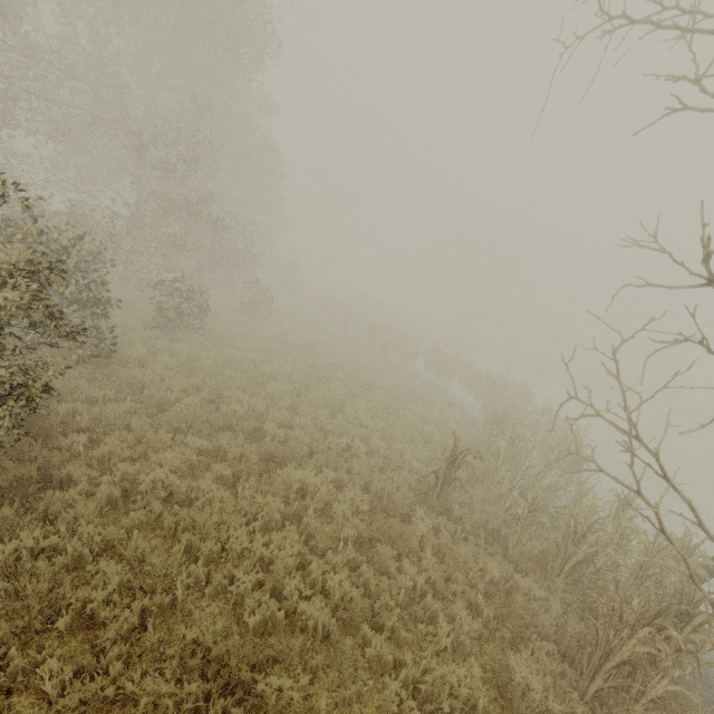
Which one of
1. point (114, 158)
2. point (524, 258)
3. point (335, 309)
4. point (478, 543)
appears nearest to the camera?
point (478, 543)

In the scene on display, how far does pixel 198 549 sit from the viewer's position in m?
5.29

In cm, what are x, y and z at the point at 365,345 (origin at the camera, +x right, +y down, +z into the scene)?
(49, -69, 2108)

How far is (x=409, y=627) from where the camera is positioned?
530 centimetres

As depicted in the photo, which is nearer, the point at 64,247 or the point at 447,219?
the point at 64,247

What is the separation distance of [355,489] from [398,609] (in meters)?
2.63

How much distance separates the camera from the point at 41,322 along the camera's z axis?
17.9 ft

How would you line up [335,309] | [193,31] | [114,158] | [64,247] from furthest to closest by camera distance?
[335,309]
[114,158]
[193,31]
[64,247]

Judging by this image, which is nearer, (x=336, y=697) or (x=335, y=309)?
(x=336, y=697)

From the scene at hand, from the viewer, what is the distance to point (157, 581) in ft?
14.6

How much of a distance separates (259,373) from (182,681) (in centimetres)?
914

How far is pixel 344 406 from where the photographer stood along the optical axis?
12305mm

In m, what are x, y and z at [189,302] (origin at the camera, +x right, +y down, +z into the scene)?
(-6.39, -2.06, 13.59)

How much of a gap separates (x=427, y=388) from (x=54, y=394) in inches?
591

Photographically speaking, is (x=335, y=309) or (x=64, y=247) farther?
(x=335, y=309)

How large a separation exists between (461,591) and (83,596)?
557cm

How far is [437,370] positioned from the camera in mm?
21250

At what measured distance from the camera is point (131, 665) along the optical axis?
3.68m

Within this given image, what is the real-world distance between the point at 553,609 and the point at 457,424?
8244 millimetres
